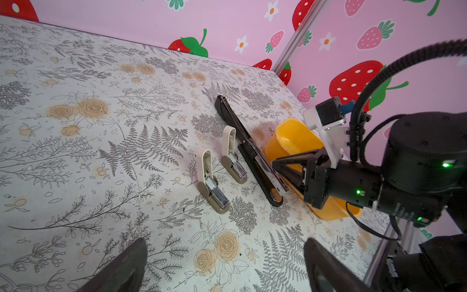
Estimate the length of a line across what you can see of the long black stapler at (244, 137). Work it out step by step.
Real size ≈ 28.3 cm
Opposite edges: (220, 95), (282, 202)
Size in pixels = √((282 - 220)² + (202 - 95)²) = 124 px
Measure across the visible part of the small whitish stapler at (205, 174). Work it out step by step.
Real size ≈ 10.7 cm
Opposite edges: (197, 150), (220, 213)
Size in pixels = √((220 - 197)² + (213 - 150)²) = 67 px
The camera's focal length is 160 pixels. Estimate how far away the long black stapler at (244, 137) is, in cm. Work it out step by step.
Distance from the camera = focal length × real size / size in pixels = 160 × 28.3 / 124 = 36.5 cm
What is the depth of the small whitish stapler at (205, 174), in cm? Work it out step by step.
Distance from the camera = focal length × real size / size in pixels = 160 × 10.7 / 67 = 25.6 cm
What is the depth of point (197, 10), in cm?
49.4
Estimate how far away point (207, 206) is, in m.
0.276
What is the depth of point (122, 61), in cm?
38.5
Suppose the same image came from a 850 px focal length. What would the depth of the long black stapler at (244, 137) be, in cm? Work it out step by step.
Distance from the camera = focal length × real size / size in pixels = 850 × 28.3 / 124 = 194.0 cm
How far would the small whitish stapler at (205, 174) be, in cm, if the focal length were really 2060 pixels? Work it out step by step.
Distance from the camera = focal length × real size / size in pixels = 2060 × 10.7 / 67 = 329.0 cm
